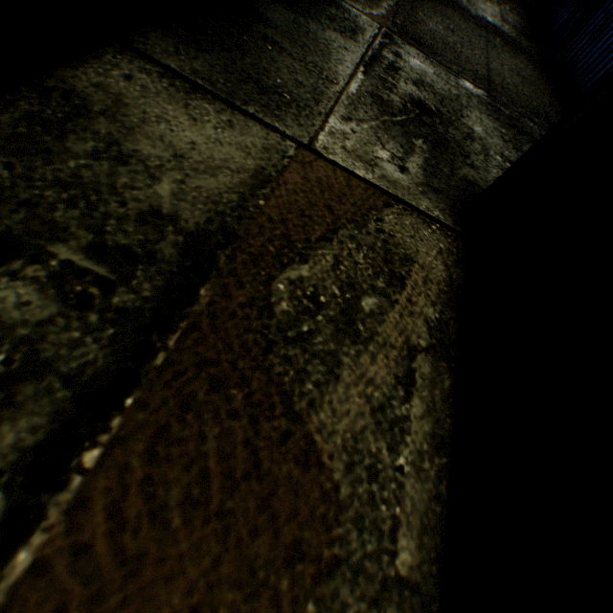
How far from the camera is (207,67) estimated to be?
2945mm

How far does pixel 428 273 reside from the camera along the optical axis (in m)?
2.67

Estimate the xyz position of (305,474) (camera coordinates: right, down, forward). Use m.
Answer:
(-0.01, 0.88, 1.60)

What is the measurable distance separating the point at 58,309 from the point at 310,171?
2.15 m

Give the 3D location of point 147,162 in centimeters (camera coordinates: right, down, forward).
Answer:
(-113, -102, 218)

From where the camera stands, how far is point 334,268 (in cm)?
232

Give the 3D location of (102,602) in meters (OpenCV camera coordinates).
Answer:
(-0.77, 1.12, 1.16)

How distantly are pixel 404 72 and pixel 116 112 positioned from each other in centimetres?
422

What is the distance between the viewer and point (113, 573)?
1.20 metres

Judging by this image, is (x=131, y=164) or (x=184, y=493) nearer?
(x=184, y=493)

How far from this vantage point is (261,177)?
2502 mm

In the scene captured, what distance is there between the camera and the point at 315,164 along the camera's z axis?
2828 millimetres

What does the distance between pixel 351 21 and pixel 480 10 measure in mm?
6821

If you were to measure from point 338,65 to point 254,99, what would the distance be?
67.5 inches

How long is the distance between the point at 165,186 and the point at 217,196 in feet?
1.16

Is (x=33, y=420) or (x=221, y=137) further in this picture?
(x=221, y=137)

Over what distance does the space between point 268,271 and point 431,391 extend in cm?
139

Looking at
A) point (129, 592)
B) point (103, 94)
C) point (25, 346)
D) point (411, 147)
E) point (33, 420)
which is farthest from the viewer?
point (411, 147)

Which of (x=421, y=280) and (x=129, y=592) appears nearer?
(x=129, y=592)

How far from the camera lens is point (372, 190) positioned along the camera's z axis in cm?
294

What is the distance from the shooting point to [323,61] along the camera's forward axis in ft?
12.6

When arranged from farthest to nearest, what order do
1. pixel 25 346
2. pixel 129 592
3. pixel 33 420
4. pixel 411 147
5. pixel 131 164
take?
1. pixel 411 147
2. pixel 131 164
3. pixel 25 346
4. pixel 33 420
5. pixel 129 592

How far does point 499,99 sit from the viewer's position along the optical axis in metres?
5.54
